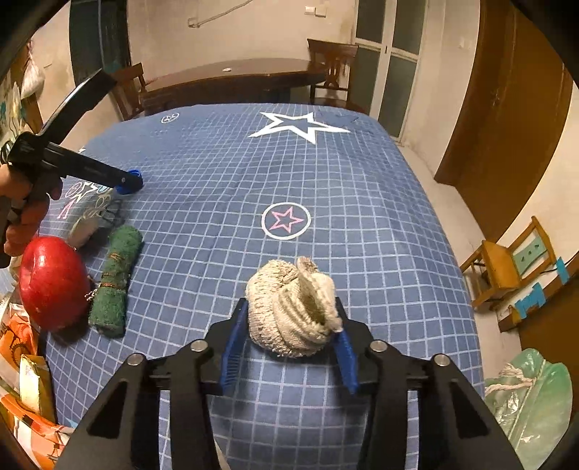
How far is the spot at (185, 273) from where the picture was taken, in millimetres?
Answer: ~141 mm
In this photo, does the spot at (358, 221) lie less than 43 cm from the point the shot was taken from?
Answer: yes
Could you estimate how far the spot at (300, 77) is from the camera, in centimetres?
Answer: ~75.2 cm
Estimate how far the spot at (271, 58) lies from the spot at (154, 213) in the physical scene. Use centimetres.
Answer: ~173.6 cm
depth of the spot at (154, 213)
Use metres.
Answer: ~0.179 m
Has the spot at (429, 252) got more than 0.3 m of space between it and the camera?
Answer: no
